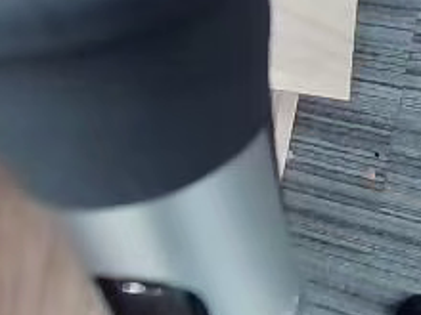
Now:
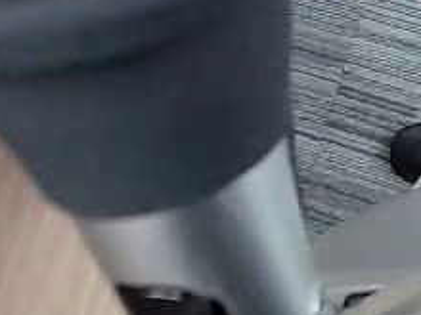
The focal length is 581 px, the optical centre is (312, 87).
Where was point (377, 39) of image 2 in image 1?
out of view
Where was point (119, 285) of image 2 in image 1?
on the gripper
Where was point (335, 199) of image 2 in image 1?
out of view
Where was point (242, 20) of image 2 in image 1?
on the gripper
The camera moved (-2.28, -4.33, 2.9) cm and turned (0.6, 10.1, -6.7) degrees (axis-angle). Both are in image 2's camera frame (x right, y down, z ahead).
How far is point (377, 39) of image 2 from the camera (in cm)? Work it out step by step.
Same point in image 1: out of view, so can't triangulate
Estimated depth: about 63.0 cm
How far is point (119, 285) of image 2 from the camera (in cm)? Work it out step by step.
Same point in image 1: it moves with the camera, so can't triangulate
Estimated depth: about 6.0 cm
